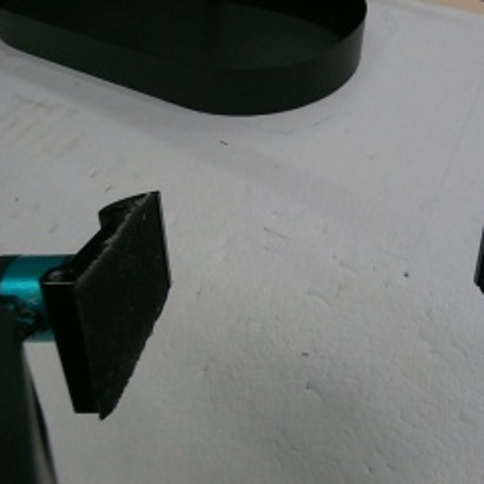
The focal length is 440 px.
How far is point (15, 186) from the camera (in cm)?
22.1
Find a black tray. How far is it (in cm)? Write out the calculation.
Pixel: (224, 55)
Endpoints: (43, 57), (357, 57)
Size in the image = 357 - 43 = 314 px
True size ~ 20.9 cm
Depth = focal length * true size / size in the image = 440 * 20.9 / 314 = 29.3 cm
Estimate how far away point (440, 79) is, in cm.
27.7
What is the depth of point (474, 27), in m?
0.32
